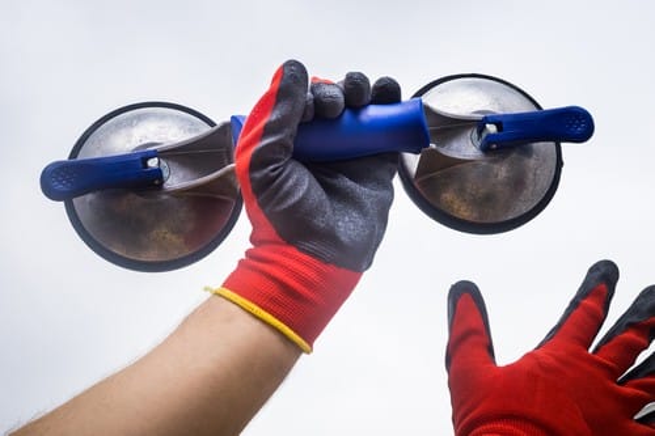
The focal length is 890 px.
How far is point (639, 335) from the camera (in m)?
0.69
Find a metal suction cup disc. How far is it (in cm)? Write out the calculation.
Position in the image: (149, 214)
Edge pixels: (125, 106), (170, 269)
Apparent size = √((170 - 125)² + (269 - 106)²) = 169 px
True size ≈ 13.0 cm
Distance = focal length × true size / apparent size = 890 × 13.0 / 169 = 68.5 cm
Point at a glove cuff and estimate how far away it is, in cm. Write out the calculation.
Position in the image: (288, 291)
Edge pixels: (227, 278), (342, 303)
Apparent size = √((342 - 227)² + (303 - 278)²) = 118 px
True size ≈ 7.3 cm
Distance = focal length × true size / apparent size = 890 × 7.3 / 118 = 55.1 cm
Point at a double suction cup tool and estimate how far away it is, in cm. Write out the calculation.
Position in the image: (194, 181)
Edge pixels: (45, 193), (591, 134)
Apparent size = √((591 - 45)² + (193 - 134)²) = 549 px
True size ≈ 41.6 cm
Distance = focal length × true size / apparent size = 890 × 41.6 / 549 = 67.4 cm
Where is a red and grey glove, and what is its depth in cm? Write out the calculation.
Position in the image: (307, 207)
Edge pixels: (294, 341), (320, 81)
Apparent size = √((320 - 294)² + (341 - 81)²) = 261 px
True size ≈ 16.9 cm
Distance = focal length × true size / apparent size = 890 × 16.9 / 261 = 57.6 cm
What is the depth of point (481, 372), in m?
0.68
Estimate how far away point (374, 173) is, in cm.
62.0
